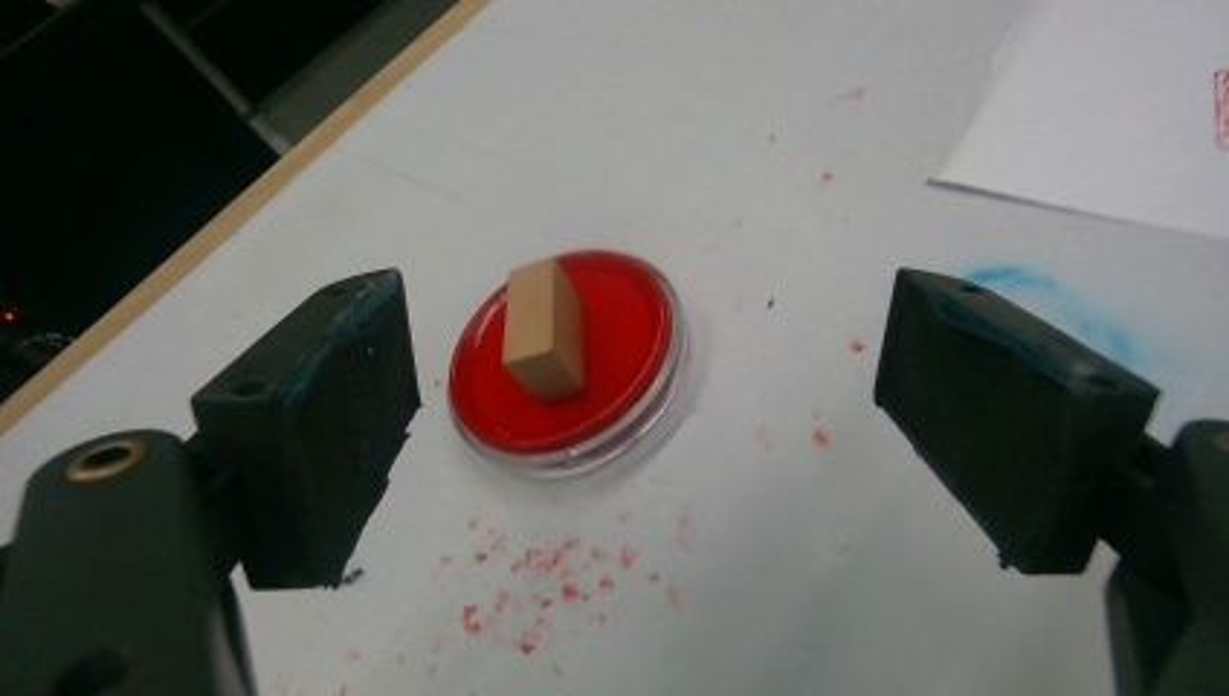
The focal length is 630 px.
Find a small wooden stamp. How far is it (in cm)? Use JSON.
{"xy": [543, 326], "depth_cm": 17.0}
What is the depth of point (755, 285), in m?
0.200
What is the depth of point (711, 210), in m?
0.228
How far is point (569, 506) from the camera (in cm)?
17.9
